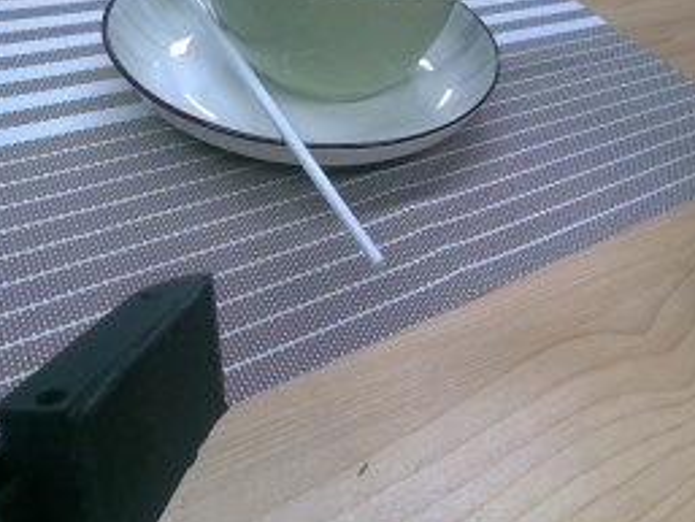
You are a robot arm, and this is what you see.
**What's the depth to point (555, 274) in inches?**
I'd say 9.1 inches.

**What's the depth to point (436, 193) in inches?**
I'd say 10.1 inches.

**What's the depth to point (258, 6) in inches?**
I'd say 9.0 inches.

